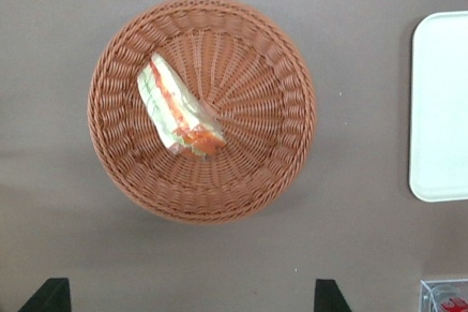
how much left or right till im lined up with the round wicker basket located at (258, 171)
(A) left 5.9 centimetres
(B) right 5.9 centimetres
B
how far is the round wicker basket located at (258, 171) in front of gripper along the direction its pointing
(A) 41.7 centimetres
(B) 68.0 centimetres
A
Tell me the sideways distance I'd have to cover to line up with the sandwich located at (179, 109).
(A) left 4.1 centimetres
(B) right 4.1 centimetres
A
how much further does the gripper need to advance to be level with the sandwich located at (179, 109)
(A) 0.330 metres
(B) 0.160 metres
A
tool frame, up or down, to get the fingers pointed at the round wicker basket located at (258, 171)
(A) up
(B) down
B
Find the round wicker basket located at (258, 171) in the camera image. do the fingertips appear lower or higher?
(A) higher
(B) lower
B
